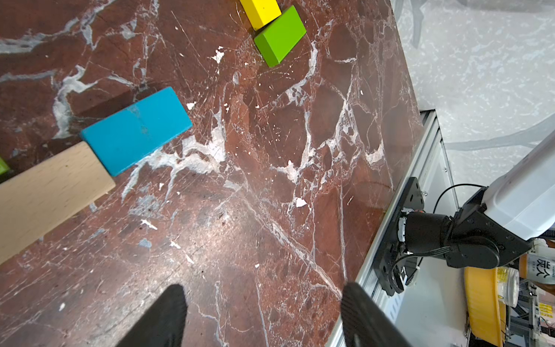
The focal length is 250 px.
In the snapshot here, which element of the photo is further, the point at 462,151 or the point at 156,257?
the point at 462,151

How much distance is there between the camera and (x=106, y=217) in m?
0.151

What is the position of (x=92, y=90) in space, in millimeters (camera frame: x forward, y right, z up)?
(143, -114, 48)

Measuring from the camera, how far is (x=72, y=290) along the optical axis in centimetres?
14.1

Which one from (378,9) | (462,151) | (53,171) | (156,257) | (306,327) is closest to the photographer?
(53,171)

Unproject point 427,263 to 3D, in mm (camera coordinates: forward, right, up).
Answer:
(543, 302, -170)

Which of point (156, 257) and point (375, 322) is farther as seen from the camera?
point (156, 257)

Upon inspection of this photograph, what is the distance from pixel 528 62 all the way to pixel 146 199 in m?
0.659

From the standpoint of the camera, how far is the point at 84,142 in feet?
0.430

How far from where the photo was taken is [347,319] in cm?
9.7

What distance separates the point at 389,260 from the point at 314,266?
0.169 metres

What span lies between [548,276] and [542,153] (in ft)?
2.295

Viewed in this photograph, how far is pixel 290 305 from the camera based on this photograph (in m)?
0.265

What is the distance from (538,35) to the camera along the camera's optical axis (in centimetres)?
44.1

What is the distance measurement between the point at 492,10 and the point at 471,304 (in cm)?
66.9

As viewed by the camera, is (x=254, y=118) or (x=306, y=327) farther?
(x=306, y=327)

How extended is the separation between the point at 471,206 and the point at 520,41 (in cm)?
33.0

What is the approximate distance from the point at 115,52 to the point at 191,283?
16.0cm

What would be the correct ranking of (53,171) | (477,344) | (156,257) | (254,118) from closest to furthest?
(53,171)
(156,257)
(254,118)
(477,344)

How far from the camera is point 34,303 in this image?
0.129 meters

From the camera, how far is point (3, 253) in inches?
4.36

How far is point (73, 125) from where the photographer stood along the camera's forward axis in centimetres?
13.8

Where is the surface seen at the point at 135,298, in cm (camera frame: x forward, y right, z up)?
(16.4, -9.3, -7.6)
